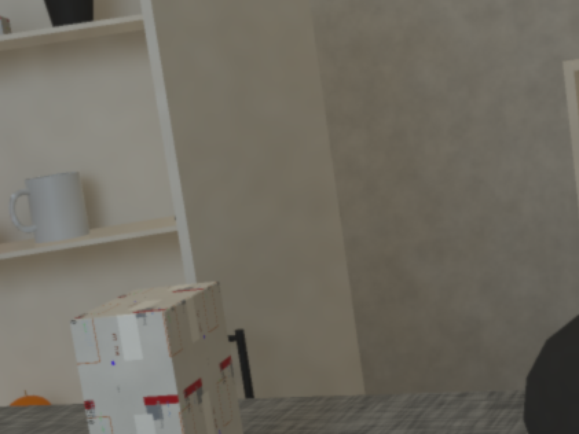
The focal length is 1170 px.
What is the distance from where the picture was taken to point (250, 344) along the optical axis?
1.461 m

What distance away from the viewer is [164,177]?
1.895m

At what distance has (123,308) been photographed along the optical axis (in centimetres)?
74.5

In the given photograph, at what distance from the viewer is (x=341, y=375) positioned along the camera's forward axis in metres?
1.699

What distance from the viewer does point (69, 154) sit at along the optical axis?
187.2cm

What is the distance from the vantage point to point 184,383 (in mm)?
728

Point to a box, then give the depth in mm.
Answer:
[164, 423], 721 mm
